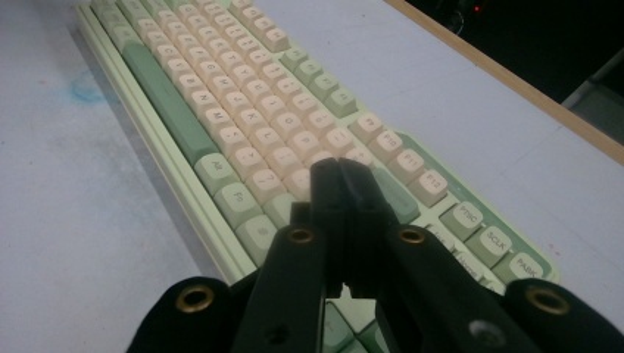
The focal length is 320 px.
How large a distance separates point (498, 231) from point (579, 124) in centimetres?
33.0

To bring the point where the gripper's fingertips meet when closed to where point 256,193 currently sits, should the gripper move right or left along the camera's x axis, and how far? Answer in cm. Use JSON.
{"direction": "left", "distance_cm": 3.8}

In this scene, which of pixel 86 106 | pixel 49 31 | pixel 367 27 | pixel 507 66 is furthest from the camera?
pixel 507 66

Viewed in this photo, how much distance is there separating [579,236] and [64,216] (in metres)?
0.350

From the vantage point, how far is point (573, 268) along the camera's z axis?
0.225 m

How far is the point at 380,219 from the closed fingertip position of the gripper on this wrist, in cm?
3.6

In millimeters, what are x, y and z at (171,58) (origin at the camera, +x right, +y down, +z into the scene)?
(-99, -84, 226)

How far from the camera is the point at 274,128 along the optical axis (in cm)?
20.7

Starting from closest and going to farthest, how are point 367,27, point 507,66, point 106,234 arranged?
1. point 106,234
2. point 367,27
3. point 507,66

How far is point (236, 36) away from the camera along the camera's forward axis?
9.93 inches

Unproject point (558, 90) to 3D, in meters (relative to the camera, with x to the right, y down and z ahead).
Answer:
(1.085, -0.377, 1.393)

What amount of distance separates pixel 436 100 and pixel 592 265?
0.613 ft

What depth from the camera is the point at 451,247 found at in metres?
0.167

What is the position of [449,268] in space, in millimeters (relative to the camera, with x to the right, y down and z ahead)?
(27, 18, 63)

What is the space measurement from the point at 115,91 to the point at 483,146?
30.9 cm

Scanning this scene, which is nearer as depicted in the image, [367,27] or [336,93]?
[336,93]

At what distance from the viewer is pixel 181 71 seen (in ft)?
0.712

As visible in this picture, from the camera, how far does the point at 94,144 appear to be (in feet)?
0.655

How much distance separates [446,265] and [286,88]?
183mm

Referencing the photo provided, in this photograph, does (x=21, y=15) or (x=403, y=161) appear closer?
(x=403, y=161)

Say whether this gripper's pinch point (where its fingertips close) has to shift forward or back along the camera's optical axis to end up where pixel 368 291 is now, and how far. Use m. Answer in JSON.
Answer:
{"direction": "back", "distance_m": 0.032}

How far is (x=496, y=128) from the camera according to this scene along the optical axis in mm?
317

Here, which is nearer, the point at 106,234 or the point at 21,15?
the point at 106,234

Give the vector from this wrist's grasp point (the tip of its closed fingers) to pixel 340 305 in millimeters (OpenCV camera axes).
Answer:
(5, 52, 34)

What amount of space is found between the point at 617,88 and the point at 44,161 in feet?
5.657

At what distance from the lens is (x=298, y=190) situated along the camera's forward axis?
6.91 inches

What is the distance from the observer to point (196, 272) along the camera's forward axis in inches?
6.46
